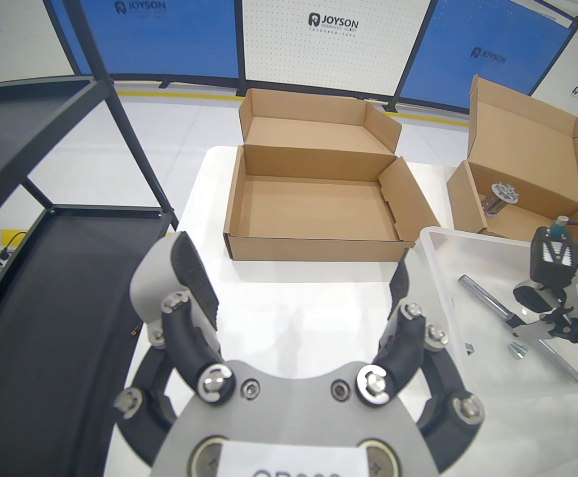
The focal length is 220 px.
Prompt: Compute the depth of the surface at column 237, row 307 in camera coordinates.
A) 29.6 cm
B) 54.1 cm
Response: A

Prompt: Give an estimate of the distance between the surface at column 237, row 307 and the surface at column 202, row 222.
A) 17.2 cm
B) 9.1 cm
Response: A

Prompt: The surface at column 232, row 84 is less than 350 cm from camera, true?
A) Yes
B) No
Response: A

